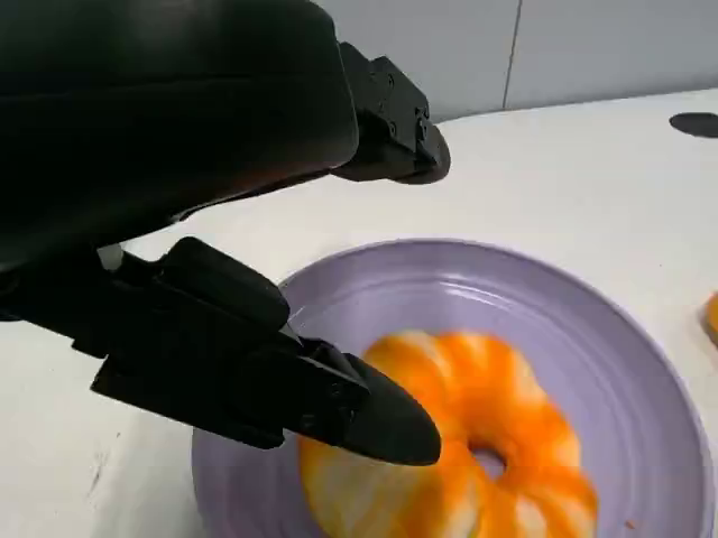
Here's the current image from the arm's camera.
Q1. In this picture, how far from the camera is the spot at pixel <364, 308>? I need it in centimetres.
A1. 23.3 cm

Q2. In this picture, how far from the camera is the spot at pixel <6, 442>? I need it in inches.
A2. 8.1 in

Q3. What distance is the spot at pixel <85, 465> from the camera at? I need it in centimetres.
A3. 19.3 cm

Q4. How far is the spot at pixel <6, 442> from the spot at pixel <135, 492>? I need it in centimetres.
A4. 7.8 cm

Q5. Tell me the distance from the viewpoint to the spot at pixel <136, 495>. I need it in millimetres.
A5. 180 mm

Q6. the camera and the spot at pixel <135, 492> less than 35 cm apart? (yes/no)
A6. yes

